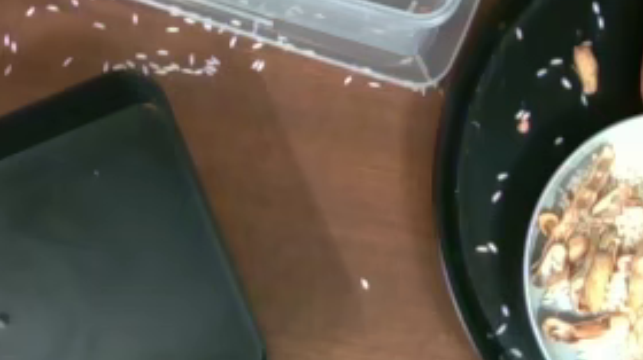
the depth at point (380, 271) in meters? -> 0.425
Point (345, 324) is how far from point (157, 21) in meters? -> 0.207
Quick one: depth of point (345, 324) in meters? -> 0.423
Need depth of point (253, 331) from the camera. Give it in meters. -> 0.420
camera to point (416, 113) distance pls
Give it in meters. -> 0.435
